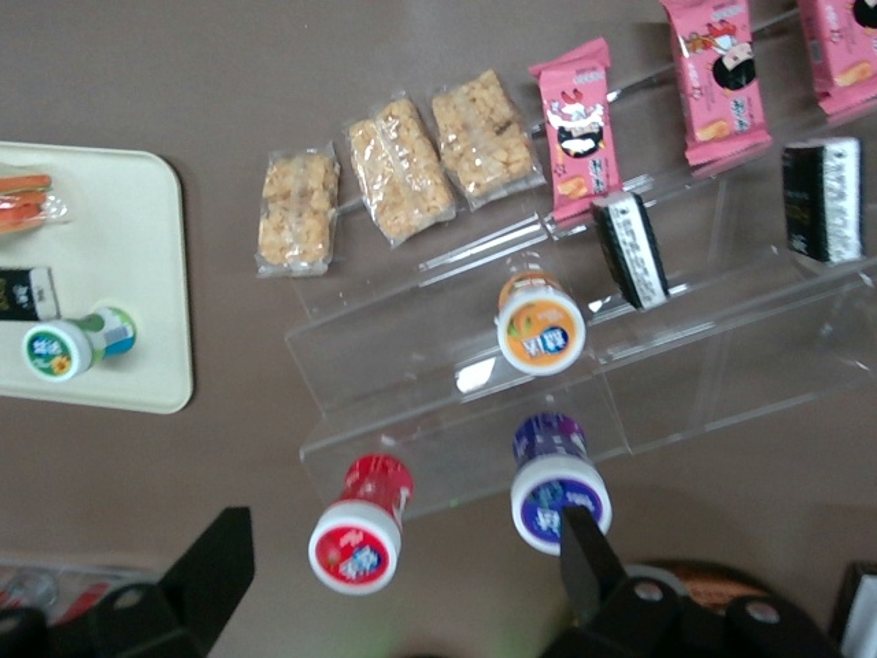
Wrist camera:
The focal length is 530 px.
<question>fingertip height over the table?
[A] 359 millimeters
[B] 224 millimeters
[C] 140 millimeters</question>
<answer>A</answer>
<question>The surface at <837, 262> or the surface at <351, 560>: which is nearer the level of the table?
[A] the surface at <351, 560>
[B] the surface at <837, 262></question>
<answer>B</answer>
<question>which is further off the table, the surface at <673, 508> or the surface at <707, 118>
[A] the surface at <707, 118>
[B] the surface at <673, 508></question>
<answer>A</answer>
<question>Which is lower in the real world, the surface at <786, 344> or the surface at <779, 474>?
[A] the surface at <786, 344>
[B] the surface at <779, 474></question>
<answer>B</answer>
